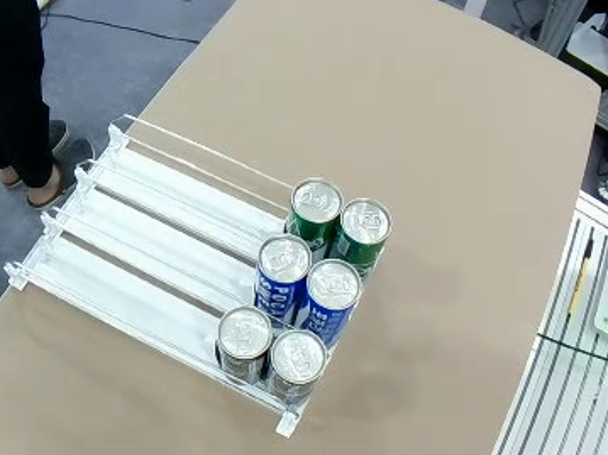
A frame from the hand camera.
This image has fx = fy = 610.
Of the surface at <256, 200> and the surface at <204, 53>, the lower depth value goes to the surface at <256, 200>.
